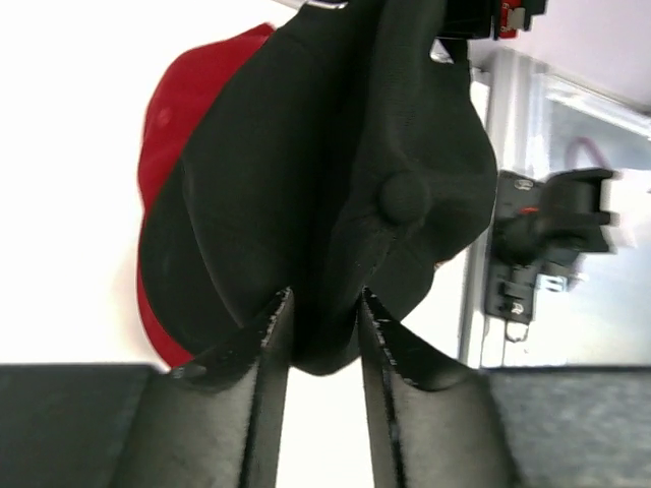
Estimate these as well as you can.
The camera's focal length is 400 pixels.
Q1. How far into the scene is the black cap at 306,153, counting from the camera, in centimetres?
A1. About 15.6 centimeters.

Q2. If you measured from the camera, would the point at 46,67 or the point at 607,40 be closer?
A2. The point at 46,67.

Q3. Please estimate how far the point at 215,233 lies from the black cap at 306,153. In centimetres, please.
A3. About 4.7 centimeters.

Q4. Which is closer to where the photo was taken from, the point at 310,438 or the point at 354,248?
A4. The point at 354,248.

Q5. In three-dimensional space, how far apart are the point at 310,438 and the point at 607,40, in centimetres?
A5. About 65.2 centimeters.

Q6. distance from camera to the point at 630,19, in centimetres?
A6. About 52.0 centimeters.

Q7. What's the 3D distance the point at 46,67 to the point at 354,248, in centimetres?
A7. About 47.4 centimeters.

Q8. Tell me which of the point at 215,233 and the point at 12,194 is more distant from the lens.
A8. The point at 12,194.

